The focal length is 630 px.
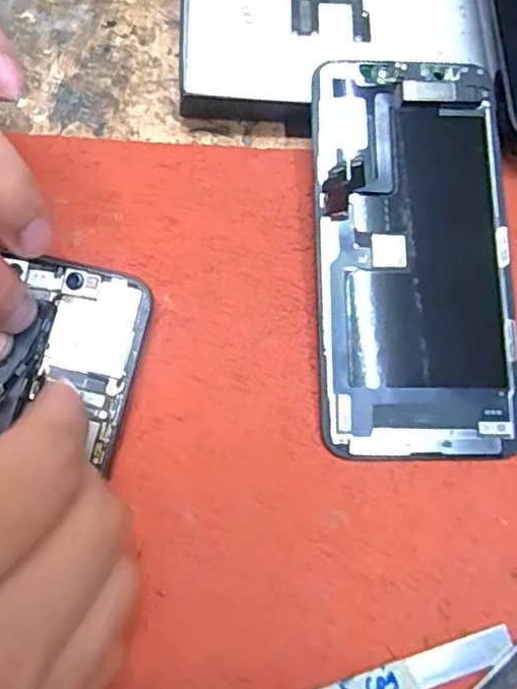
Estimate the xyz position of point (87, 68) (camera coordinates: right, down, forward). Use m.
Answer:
(-0.069, -0.111, 0.238)

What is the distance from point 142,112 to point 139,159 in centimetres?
2.4

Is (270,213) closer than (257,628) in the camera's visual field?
No

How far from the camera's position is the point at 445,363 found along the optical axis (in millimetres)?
221

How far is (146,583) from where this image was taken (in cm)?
20.6

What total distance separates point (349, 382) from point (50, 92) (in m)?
0.160

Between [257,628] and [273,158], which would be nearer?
[257,628]

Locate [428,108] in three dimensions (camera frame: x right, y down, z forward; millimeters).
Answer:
(62, -87, 225)

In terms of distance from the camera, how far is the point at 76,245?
0.221 meters

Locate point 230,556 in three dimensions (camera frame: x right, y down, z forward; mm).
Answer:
(-10, 65, 210)

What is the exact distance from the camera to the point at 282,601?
0.688 ft

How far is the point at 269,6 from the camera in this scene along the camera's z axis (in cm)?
24.8

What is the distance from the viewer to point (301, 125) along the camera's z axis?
0.237 meters

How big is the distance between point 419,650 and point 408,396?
0.246 feet

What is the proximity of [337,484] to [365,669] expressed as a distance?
5.2 centimetres

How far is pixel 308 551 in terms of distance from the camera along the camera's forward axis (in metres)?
0.212

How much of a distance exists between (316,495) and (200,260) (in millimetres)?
88

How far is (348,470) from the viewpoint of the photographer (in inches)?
8.55

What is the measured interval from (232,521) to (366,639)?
2.06 inches

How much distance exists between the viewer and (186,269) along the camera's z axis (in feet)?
0.733
